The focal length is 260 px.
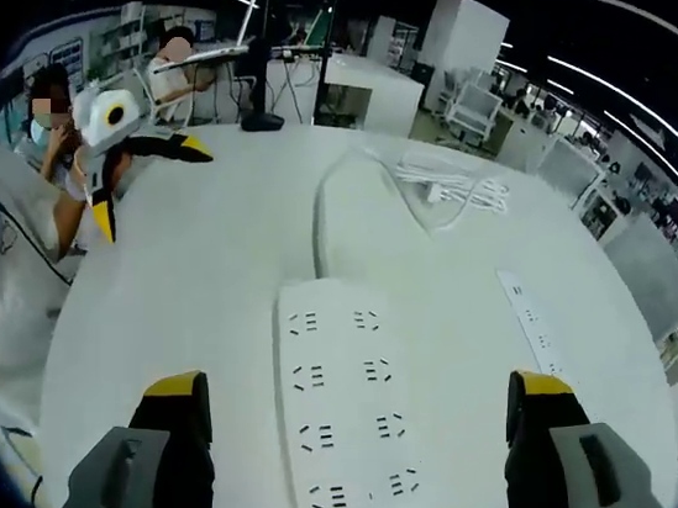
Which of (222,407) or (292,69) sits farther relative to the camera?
(292,69)

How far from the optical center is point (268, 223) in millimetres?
318

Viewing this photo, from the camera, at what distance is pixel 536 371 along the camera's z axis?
0.709 feet

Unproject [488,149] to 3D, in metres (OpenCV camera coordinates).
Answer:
(1.764, -1.284, 2.589)

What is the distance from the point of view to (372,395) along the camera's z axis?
16.4cm

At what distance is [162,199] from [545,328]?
57.5cm

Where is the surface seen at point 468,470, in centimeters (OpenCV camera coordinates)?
(10.7, 18.6, 14.4)

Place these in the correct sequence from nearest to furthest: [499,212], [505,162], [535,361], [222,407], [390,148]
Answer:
[222,407] → [535,361] → [499,212] → [390,148] → [505,162]

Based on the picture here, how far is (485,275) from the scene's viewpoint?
31.2cm

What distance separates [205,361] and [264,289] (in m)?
0.094

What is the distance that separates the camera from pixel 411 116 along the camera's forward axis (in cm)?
186.3

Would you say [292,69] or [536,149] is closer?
[292,69]

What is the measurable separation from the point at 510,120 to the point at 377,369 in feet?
10.430

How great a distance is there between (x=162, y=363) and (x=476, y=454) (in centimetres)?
28.9

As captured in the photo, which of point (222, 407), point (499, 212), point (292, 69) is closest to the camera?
point (222, 407)

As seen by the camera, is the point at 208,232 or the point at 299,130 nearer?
the point at 208,232

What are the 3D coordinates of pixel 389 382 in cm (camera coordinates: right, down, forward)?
(3.7, 9.6, 17.5)

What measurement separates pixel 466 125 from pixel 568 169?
5.125ft

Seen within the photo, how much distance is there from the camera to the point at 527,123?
2288mm

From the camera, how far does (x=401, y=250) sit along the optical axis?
1.045 ft

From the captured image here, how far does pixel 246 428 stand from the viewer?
160mm

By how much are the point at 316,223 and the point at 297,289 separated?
12.5 cm

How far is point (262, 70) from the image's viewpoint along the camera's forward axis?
2.307 feet
